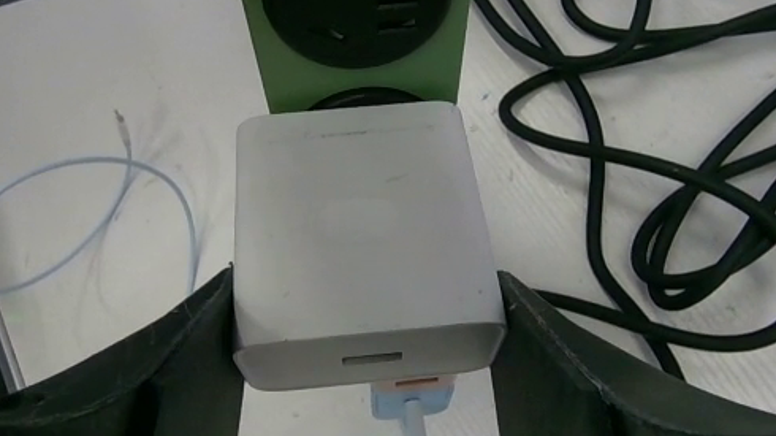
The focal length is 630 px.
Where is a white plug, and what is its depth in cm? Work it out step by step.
Pixel: (357, 233)
Endpoints: (352, 107), (374, 382)
Apparent span = √((374 − 352)² + (382 − 107)²) = 276 px
Physical span ≈ 6.0 cm
Distance from the camera = focal length × physical span ÷ apparent span = 630 × 6.0 ÷ 276 = 13.7 cm
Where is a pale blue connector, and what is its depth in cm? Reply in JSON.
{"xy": [412, 405], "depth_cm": 19.0}
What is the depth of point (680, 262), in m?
0.290
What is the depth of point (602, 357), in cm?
9.1
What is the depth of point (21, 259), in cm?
43.6
